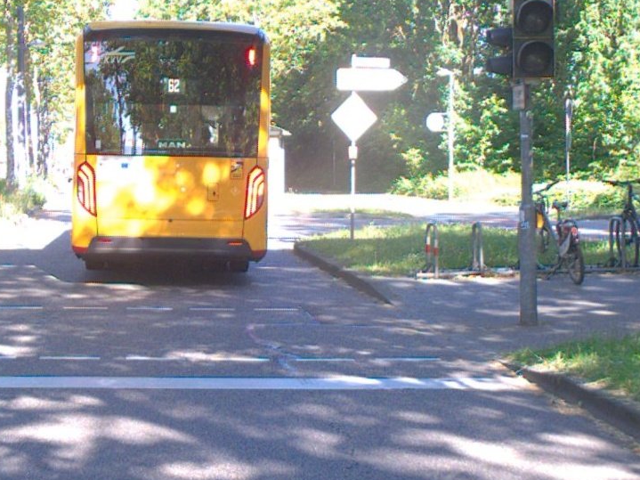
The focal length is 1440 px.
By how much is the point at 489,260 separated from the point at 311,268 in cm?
317

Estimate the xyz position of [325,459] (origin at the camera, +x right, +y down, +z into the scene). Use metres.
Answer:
(0.02, 1.12, 7.79)

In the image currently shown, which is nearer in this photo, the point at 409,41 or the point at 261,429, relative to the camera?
the point at 261,429

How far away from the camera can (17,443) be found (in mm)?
8067

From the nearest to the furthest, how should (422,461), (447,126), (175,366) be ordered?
1. (422,461)
2. (175,366)
3. (447,126)

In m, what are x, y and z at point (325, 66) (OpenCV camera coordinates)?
(0.24, -7.50, 65.12)

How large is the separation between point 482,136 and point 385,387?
45.8m

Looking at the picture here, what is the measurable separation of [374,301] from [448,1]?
39.9 metres

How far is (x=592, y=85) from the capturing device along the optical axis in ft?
165

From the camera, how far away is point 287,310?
1595 centimetres

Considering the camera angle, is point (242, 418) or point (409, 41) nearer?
point (242, 418)

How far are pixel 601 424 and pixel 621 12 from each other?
43.4 meters

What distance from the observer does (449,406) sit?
9.66 metres

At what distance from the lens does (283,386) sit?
10424 millimetres

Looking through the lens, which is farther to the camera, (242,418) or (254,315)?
(254,315)

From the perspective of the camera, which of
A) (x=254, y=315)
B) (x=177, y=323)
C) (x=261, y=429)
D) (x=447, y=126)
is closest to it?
(x=261, y=429)

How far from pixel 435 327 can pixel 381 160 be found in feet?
177

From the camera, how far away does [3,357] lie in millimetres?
11618

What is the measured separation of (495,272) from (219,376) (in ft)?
26.7

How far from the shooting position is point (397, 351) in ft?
41.0

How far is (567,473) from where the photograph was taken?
24.8 feet

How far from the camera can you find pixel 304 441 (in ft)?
27.3

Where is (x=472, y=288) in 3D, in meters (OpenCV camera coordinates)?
(1.80, 0.55, 17.40)
